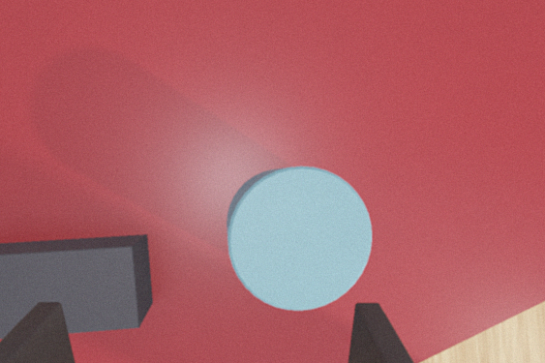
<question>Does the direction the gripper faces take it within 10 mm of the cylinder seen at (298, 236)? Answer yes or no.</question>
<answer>no</answer>
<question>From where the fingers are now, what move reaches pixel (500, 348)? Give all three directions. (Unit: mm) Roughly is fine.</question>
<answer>right 173, then down 95, then forward 101</answer>
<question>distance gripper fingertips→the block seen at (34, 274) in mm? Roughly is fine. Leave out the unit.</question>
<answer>109</answer>
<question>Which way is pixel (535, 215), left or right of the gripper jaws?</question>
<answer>right</answer>
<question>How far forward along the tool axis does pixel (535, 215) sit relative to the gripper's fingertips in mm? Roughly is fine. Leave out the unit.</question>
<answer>121</answer>
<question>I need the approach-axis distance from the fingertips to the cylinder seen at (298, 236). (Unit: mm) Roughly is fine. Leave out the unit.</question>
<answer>56</answer>
